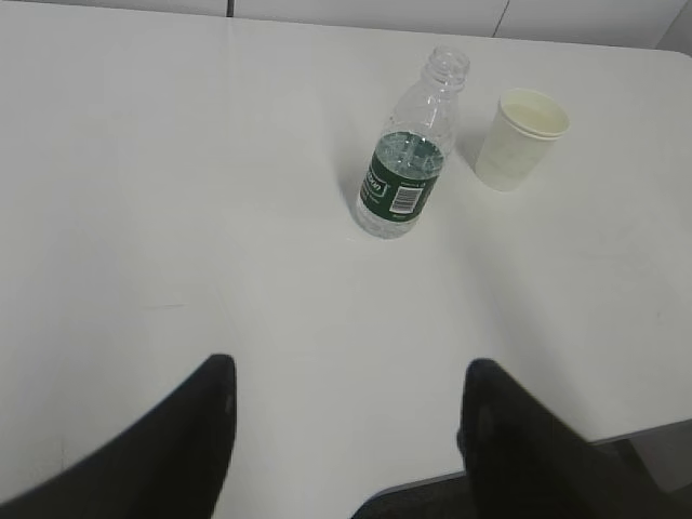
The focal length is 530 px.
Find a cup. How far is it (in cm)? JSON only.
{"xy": [518, 137], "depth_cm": 51.2}
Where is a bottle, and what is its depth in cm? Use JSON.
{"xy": [410, 173], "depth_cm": 42.6}
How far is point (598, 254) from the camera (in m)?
0.533
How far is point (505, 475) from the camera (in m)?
0.095
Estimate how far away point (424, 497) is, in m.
0.340
